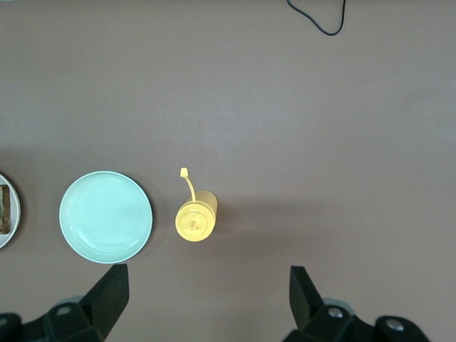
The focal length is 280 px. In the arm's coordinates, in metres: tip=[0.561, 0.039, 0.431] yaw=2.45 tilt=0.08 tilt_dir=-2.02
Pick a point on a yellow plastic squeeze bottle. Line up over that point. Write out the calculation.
Yellow plastic squeeze bottle: at (195, 217)
Spot straight below the gripper: (227, 192)
Offset right in the image ≈ -0.044 m
Offset up in the image ≈ -0.019 m
Image right, in the arm's axes = (cos(yaw), sin(yaw)) = (cos(2.45), sin(2.45)) = (-0.770, 0.638)
Image up, in the arm's axes = (-sin(yaw), cos(yaw)) = (-0.638, -0.770)
Move = offset right · image right + offset up · image up = -0.044 · (-0.770, 0.638) + (-0.019) · (-0.638, -0.770) = (0.046, -0.013) m
New position = tip + move = (0.561, 0.039) + (0.046, -0.013) = (0.607, 0.026) m
Distance to move = √(0.046² + (-0.013)²) = 0.048 m
Lined up already (within 0.02 m)? 0.048 ≥ 0.02, so no
